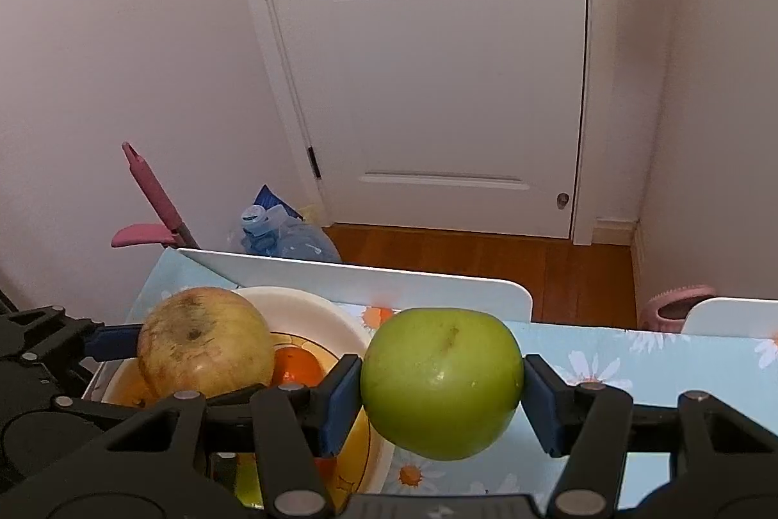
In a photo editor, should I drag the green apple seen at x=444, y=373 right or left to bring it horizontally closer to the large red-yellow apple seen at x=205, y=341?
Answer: left
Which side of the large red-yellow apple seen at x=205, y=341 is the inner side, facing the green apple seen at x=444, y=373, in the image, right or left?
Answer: right
